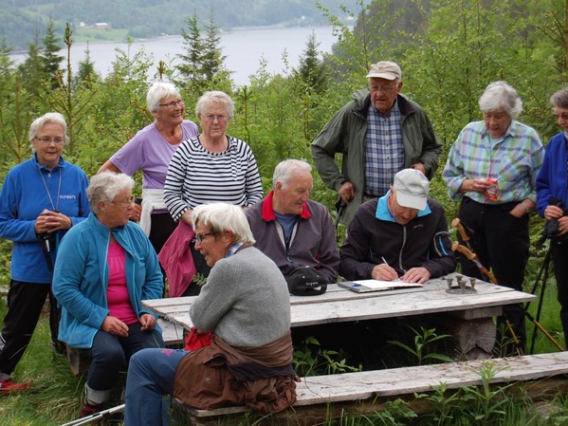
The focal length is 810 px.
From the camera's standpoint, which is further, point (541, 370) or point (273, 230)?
point (273, 230)

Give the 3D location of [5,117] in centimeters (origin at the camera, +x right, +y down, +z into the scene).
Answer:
(-382, -131, 1110)

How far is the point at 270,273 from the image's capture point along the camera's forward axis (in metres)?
3.91

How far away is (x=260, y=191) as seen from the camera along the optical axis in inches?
239

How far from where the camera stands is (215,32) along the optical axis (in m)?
21.5

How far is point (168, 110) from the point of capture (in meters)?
6.03

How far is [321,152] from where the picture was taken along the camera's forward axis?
642 cm

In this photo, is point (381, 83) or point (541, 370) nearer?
point (541, 370)

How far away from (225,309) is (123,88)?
8.32m

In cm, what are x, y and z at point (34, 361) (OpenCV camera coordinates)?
(-176, 105, 572)

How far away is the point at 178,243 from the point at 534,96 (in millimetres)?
4290

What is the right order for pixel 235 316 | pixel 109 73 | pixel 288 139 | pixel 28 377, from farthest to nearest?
1. pixel 109 73
2. pixel 288 139
3. pixel 28 377
4. pixel 235 316

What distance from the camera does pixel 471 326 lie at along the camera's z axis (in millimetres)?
5120

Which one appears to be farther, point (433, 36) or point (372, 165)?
point (433, 36)

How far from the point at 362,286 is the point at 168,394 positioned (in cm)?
165

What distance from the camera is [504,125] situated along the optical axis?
5.68 metres

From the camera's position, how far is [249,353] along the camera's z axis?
3900 mm

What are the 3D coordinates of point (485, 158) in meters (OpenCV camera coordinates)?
(1.44, -0.38, 5.73)

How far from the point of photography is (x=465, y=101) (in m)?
8.96

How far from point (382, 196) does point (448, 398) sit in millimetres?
1926

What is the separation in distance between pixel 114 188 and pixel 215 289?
1.39 metres

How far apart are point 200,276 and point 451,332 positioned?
1731mm

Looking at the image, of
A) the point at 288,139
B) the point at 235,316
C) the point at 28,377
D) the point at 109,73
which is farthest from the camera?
the point at 109,73
